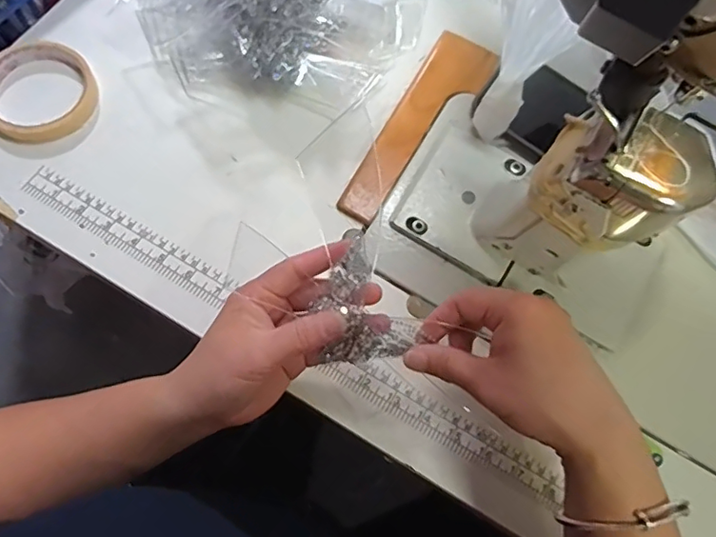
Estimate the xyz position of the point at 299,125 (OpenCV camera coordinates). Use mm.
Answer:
(-50, -123, 477)

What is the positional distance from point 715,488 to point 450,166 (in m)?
0.310

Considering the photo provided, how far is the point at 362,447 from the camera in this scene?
0.641 metres

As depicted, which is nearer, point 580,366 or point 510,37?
point 580,366

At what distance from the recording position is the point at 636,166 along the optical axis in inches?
10.83

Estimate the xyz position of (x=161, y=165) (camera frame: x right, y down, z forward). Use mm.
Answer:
(-162, -85, 457)

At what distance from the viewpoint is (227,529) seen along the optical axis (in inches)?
11.74

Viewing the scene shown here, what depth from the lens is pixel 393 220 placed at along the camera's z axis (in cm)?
44.8

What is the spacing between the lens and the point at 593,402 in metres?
0.274

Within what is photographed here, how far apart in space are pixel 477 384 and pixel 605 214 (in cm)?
11.6

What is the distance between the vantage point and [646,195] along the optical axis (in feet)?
0.911

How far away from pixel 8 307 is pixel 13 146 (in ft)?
2.744

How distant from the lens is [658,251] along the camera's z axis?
1.460 feet

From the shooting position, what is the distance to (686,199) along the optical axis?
0.274 metres

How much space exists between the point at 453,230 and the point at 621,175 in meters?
0.175

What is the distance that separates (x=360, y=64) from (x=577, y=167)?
0.272 metres

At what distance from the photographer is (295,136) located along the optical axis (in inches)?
18.65

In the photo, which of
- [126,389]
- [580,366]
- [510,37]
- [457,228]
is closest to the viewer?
[580,366]

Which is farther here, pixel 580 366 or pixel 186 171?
pixel 186 171

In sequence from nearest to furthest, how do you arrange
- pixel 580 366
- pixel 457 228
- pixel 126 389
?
pixel 580 366, pixel 126 389, pixel 457 228

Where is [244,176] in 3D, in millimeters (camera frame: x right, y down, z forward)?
(-94, -76, 461)

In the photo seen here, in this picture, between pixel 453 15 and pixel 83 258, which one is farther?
pixel 453 15

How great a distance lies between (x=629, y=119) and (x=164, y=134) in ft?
1.181
